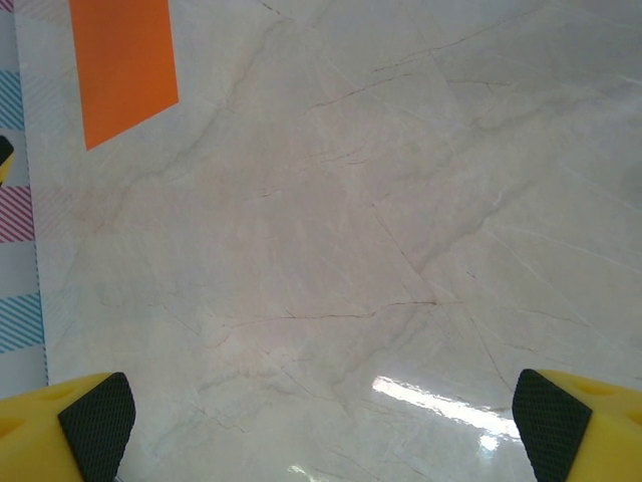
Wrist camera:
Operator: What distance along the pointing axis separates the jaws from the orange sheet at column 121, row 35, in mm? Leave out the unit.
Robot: 340
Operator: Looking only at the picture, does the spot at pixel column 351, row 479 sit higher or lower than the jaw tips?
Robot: lower
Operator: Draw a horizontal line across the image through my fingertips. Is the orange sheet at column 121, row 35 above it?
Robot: yes
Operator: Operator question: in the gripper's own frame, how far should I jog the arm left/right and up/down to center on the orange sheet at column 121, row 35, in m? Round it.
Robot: left by 0.18, up by 0.08
